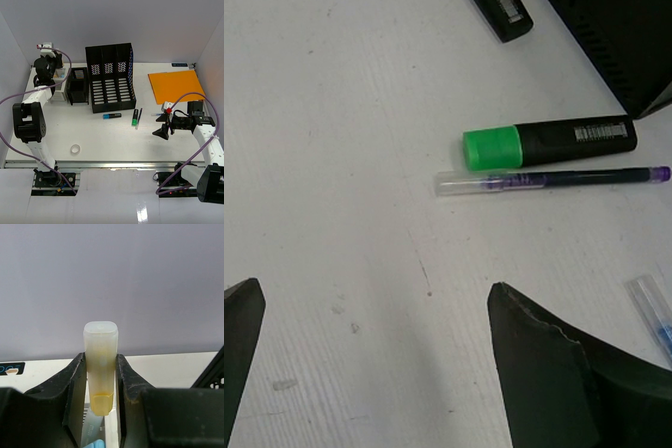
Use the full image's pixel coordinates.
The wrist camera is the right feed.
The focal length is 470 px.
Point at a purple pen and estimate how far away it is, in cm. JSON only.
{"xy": [555, 178], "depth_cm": 28.4}
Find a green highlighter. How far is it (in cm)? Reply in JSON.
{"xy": [549, 144], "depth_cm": 28.2}
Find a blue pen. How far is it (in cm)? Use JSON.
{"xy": [665, 328], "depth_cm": 26.3}
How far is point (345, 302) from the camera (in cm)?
27.9
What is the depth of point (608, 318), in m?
0.270
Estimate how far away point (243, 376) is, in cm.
13.2
